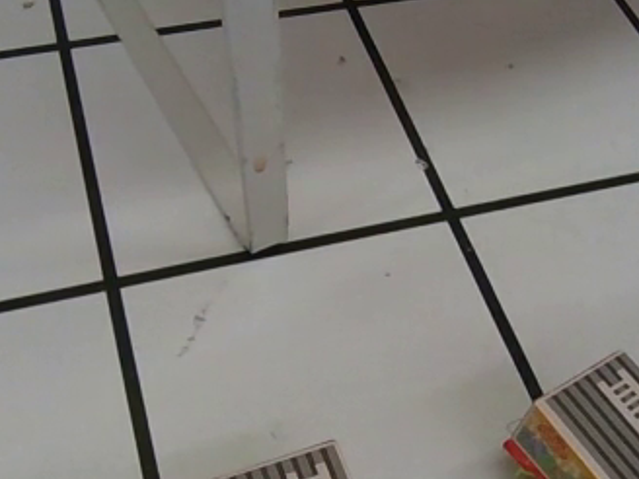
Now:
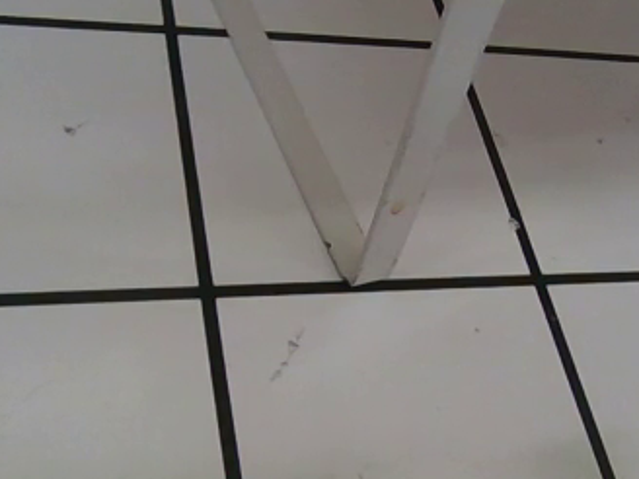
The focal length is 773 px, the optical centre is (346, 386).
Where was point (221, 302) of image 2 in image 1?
[125, 291]
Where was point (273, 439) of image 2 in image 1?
[183, 412]
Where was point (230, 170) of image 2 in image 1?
[128, 165]
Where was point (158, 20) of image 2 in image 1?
[52, 39]
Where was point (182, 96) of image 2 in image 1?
[77, 105]
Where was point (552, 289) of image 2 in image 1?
[466, 221]
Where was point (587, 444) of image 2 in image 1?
[512, 369]
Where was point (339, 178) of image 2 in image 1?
[238, 153]
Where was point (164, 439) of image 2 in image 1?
[76, 428]
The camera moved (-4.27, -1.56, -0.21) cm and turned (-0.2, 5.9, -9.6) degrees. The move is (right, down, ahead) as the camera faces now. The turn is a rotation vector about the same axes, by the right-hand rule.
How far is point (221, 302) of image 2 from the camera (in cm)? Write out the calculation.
In image 1: (125, 291)
Lens distortion: small
Corrected for the turn = (125, 291) rotated by (0.2, -5.9, 9.6) degrees = (56, 241)
Shift in x = 56 - 221 = -165 px
Pixels from centre = 56 - 346 = -290 px
Depth = (focal length * move right - pixels from centre * move ahead) / shift = (773 * (-4.27) - (-290) * (-0.21)) / (-165) = (-3300.71 - 60.9) / (-165) = -3361.61 / (-165) = 20.4 cm
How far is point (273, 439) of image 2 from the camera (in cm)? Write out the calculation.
In image 1: (183, 412)
Lens distortion: small
Corrected for the turn = (183, 412) rotated by (0.2, -5.9, 9.6) degrees = (96, 375)
Shift in x = 96 - 273 = -177 px
Pixels from centre = 96 - 346 = -250 px
Depth = (focal length * move right - pixels from centre * move ahead) / shift = (773 * (-4.27) - (-250) * (-0.21)) / (-177) = (-3300.71 - 52.5) / (-177) = -3353.21 / (-177) = 18.9 cm
